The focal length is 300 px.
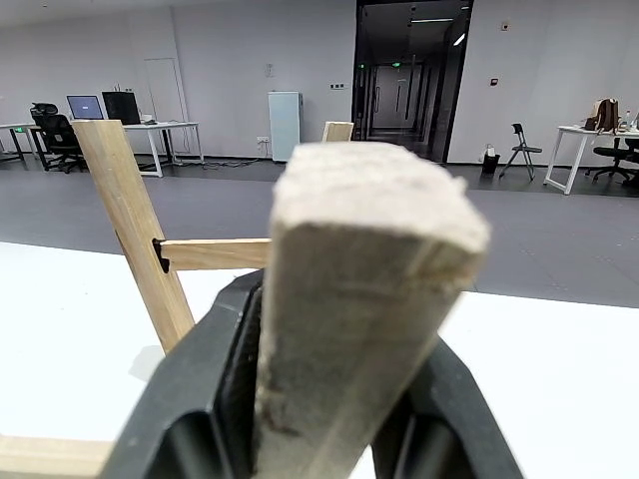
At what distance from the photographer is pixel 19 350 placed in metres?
0.288

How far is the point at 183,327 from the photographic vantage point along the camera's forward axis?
0.766 ft

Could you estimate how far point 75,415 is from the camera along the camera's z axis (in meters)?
0.231

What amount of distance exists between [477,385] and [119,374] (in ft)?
0.989

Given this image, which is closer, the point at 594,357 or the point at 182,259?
the point at 182,259

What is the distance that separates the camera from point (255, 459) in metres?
0.067

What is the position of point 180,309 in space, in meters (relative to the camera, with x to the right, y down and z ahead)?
(-0.105, 0.041, 0.232)

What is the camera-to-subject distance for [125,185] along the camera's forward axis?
0.631ft

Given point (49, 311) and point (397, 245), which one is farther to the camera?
point (49, 311)

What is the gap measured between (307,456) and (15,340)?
0.383 meters

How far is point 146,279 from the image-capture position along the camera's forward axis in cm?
21.4

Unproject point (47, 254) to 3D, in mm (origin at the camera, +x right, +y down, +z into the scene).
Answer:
(-408, -3, 456)

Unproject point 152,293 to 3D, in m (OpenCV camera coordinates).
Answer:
(-0.119, 0.027, 0.218)

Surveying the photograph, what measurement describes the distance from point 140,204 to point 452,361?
21.1cm

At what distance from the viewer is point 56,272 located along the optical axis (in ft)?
1.358

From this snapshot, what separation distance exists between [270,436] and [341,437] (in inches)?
0.60

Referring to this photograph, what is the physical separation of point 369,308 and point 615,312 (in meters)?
0.444

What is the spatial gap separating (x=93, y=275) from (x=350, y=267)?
0.472 metres

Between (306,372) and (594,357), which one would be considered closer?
(306,372)

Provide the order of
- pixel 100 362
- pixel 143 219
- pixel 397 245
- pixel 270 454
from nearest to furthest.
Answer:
pixel 397 245
pixel 270 454
pixel 143 219
pixel 100 362

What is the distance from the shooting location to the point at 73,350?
0.950 ft

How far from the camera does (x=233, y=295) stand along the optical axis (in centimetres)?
7.0

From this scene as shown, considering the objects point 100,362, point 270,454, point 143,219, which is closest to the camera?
point 270,454
